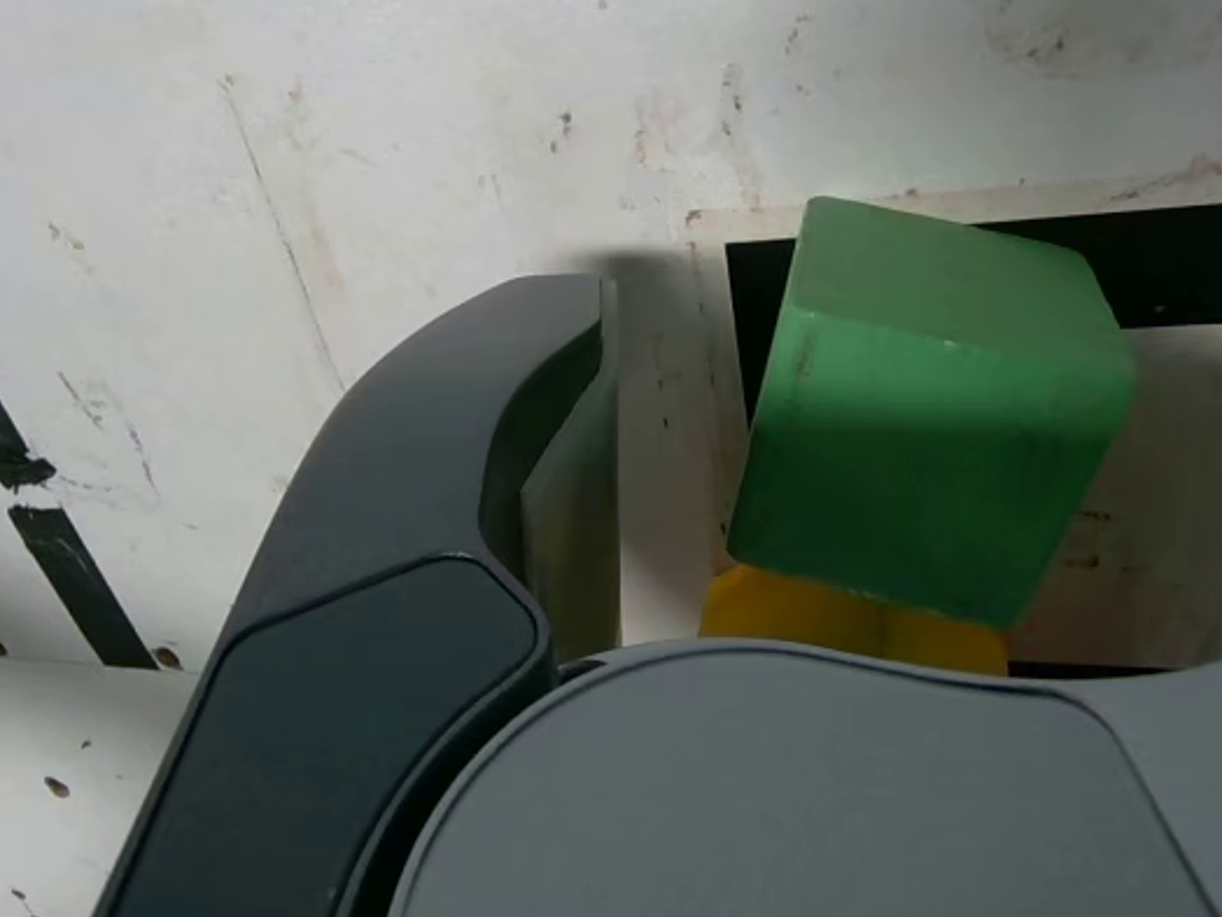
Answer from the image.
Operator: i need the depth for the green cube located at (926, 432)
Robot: approx. 103 millimeters
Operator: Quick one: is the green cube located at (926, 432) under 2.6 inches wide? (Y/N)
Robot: Y
